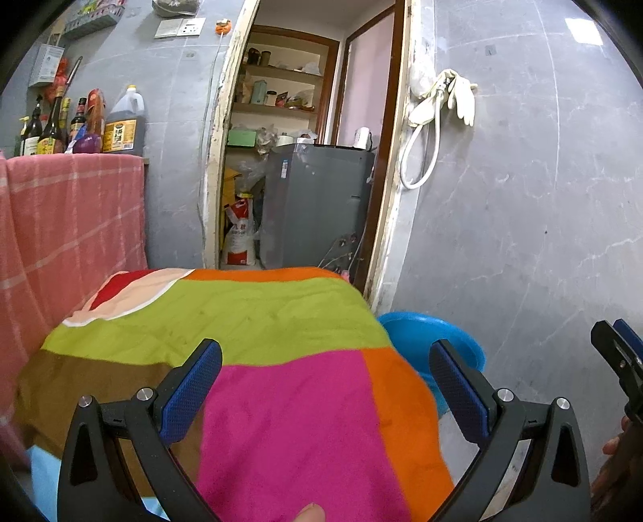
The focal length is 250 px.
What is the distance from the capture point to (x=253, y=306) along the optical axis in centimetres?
36.8

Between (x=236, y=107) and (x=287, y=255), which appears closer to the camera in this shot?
(x=287, y=255)

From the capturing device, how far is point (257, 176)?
1595 millimetres

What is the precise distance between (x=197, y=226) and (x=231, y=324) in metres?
0.568

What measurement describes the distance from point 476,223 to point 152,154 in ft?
3.648

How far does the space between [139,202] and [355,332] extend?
0.664 m

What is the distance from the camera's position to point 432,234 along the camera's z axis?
946 mm

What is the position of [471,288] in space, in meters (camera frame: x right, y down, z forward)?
(0.531, 0.062, 0.766)

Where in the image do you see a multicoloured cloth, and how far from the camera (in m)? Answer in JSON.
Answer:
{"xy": [281, 361], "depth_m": 0.260}

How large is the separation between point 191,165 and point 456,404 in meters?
0.847

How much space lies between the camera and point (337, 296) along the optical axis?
405mm

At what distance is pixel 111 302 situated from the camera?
0.275 metres

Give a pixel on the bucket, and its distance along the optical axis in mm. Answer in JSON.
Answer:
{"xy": [410, 336], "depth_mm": 599}

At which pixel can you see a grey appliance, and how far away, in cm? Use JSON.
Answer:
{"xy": [318, 205], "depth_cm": 127.5}

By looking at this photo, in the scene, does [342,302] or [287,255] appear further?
[287,255]

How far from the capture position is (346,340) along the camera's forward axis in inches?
11.74

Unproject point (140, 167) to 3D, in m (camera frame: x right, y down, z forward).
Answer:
(-0.512, -0.289, 0.505)

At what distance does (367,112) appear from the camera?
1.366 meters

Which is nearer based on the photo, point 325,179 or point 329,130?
point 325,179

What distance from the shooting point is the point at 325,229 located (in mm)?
1341
